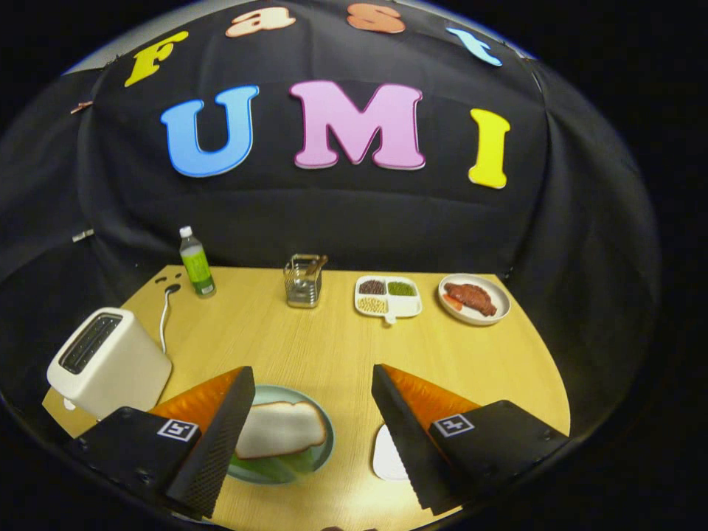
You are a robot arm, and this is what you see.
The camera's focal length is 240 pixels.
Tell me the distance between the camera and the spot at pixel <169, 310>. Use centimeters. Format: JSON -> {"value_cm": 50.7}
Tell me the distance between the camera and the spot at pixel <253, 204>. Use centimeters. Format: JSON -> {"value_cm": 66.7}
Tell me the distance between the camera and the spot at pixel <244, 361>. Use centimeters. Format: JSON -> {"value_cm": 39.6}
